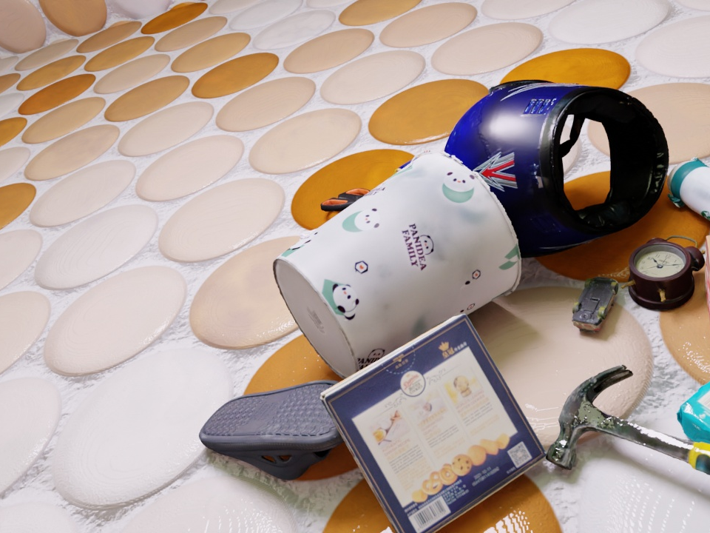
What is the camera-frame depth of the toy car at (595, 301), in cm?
89.0
